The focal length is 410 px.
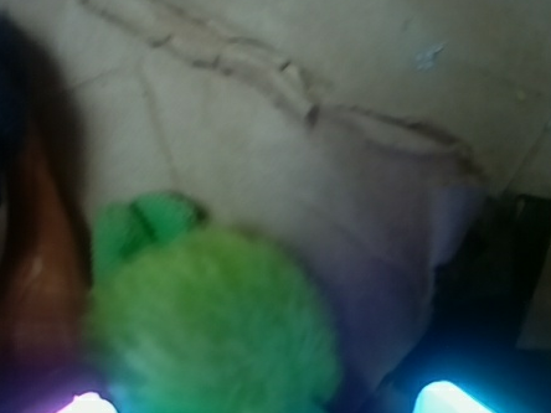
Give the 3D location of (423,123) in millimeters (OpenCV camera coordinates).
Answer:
(29, -16, 82)

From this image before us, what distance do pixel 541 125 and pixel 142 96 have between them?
3.16 inches

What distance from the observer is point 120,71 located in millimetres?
87

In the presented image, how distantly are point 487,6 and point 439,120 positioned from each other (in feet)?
0.071

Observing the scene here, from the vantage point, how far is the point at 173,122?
0.290 ft

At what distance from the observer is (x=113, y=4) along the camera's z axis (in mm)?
84

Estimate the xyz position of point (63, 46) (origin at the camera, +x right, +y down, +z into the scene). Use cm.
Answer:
(-4.6, -3.5, 8.7)

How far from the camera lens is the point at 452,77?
3.14 inches

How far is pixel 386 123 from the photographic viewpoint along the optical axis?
83 mm

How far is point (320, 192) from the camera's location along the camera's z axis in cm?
8.7

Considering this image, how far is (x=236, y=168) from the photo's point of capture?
0.089m

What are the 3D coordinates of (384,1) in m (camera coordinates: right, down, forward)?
(0.020, -0.038, 0.079)

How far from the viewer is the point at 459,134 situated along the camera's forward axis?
0.268 feet

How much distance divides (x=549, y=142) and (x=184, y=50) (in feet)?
0.243

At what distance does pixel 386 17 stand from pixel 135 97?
0.053 meters

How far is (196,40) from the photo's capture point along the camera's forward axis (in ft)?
0.276

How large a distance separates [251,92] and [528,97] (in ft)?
0.174

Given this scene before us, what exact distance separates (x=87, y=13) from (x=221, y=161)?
4.2 centimetres
